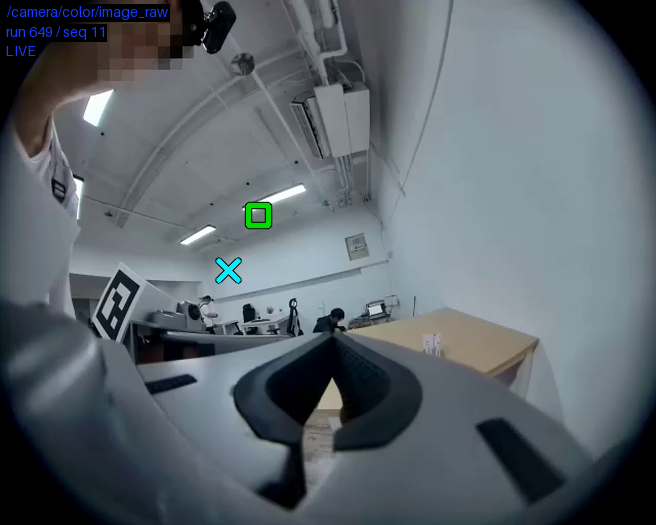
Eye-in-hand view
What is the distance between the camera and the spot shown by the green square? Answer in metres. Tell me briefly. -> Estimated at 3.48 m.
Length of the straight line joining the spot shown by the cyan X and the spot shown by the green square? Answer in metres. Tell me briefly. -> About 2.04 m, straight-line.
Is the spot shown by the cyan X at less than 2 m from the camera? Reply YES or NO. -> NO.
